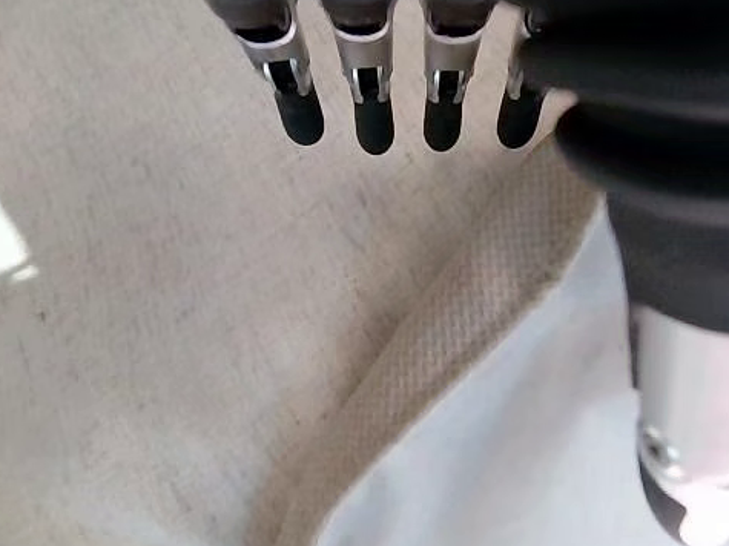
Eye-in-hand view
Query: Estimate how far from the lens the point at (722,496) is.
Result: 8.2 centimeters.
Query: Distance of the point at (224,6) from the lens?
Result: 9.0 centimeters.
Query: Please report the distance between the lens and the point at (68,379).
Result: 25.5 centimeters.
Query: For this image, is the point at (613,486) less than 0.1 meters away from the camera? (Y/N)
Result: N.
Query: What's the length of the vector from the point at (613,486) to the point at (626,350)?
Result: 5.0 centimeters.
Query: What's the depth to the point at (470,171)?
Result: 23.0 centimeters.
